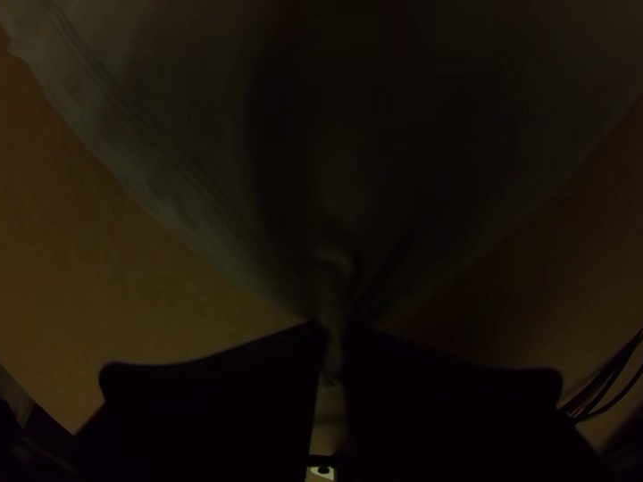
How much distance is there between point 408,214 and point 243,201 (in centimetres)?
4.9

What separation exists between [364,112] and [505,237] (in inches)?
2.61

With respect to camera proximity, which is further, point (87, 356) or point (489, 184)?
point (87, 356)

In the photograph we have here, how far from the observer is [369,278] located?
0.315 ft

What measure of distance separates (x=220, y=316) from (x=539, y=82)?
0.145 meters

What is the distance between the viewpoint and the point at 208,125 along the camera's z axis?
85 mm

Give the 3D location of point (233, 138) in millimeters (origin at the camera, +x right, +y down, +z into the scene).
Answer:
(-26, -30, 86)

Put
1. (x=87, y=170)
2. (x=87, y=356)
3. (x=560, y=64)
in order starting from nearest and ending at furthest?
(x=560, y=64) → (x=87, y=170) → (x=87, y=356)

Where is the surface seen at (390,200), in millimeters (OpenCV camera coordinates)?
(20, -12, 87)

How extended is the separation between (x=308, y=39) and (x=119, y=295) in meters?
0.122

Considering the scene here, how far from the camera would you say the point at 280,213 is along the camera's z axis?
90mm

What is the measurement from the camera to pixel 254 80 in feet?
0.267

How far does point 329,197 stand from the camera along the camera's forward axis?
88 millimetres

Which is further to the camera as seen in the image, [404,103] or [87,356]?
[87,356]

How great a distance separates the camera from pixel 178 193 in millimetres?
89

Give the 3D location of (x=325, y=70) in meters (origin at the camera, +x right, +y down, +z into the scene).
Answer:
(0.001, -0.050, 0.080)

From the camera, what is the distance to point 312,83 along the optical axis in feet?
0.269

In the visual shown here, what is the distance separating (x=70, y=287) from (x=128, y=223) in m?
0.059

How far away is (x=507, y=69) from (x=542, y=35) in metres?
0.024

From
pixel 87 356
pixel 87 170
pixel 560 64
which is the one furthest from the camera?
pixel 87 356

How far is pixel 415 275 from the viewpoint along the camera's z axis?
9.6 cm

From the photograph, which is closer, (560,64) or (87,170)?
(560,64)

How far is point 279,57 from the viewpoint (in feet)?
0.258
